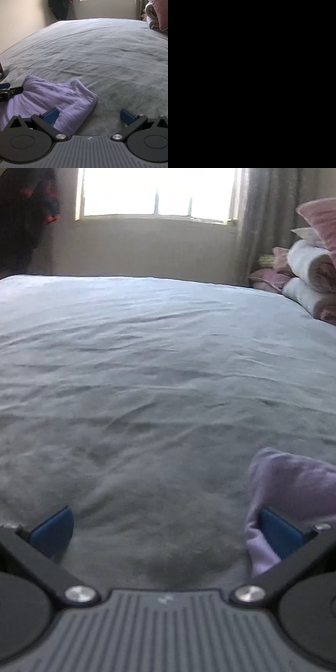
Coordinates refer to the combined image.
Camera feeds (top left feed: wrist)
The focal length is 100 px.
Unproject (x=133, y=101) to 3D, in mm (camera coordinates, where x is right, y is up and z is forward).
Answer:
(86, -30, 149)

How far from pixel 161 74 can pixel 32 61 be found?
445 millimetres

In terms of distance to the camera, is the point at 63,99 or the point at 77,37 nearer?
the point at 63,99

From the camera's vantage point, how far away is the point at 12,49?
0.695m

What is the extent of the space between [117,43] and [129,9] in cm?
214.7

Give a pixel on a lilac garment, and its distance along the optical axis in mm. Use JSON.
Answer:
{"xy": [52, 98], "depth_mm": 165}

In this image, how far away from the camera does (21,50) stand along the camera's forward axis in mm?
559

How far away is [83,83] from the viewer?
0.203 m

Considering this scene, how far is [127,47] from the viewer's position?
314mm

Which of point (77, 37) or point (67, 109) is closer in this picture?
point (67, 109)

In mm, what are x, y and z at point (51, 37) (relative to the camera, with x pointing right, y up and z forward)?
(-225, 318, 585)

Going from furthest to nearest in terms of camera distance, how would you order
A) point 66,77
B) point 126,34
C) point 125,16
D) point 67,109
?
point 125,16
point 126,34
point 66,77
point 67,109

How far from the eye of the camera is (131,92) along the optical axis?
6.45 inches

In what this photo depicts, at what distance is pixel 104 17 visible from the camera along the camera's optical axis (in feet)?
6.292

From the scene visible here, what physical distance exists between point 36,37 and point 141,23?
44.48 inches

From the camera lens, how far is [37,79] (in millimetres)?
210

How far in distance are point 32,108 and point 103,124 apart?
0.119 metres

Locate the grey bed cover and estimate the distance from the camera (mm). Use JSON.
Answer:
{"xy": [101, 51], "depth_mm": 306}

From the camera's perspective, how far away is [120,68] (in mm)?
223
